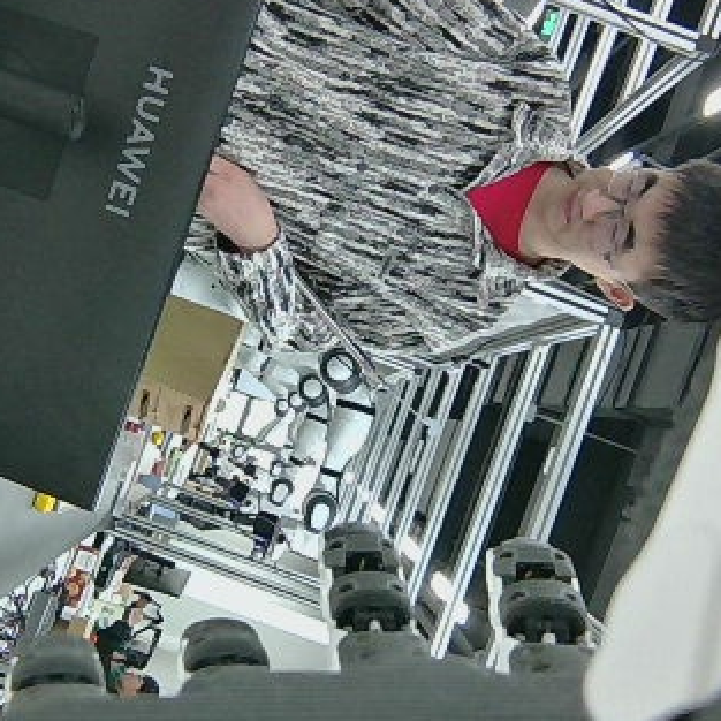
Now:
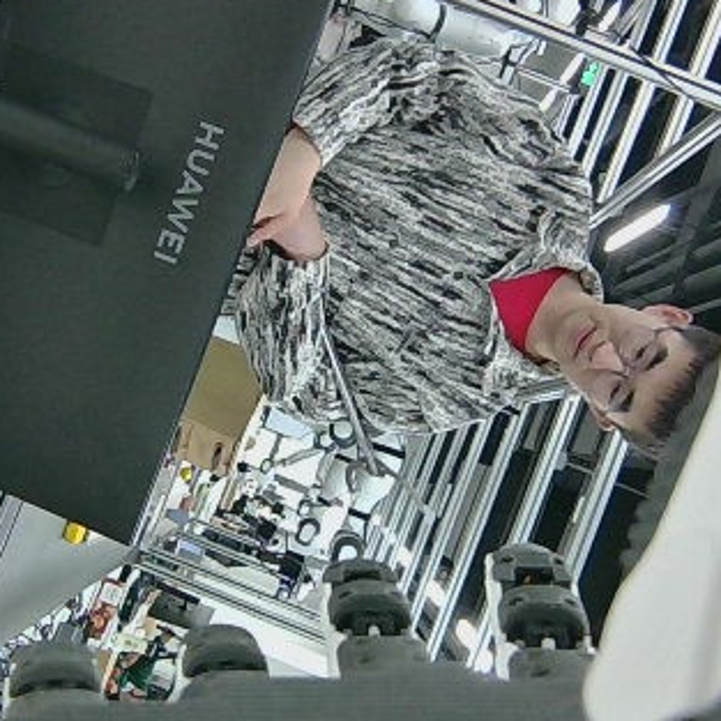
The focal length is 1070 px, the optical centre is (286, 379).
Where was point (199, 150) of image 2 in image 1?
[148, 96]
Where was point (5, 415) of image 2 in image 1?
out of view
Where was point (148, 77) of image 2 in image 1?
[92, 20]
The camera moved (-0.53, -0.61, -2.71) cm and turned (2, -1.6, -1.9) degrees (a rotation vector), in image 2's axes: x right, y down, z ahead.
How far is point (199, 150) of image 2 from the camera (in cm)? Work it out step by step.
Match in image 1: (148, 96)
Lens distortion: small
With the camera's turn undone = (148, 96) rotated by (-2, 1.6, 1.9) degrees = (188, 133)
Shift in y = 133 - 150 = -17 px
Pixels from centre = 133 - 379 = -246 px
Depth = (focal length * move down - pixels from centre * move ahead) / shift = (1070 * (-0.61) - (-246) * (-2.71)) / (-17) = (-652.7 - 666.66) / (-17) = -1319.36 / (-17) = 77.6 cm
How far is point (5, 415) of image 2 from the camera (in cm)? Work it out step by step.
Match in image 1: out of view, so can't triangulate
Estimated depth ~ 82.6 cm
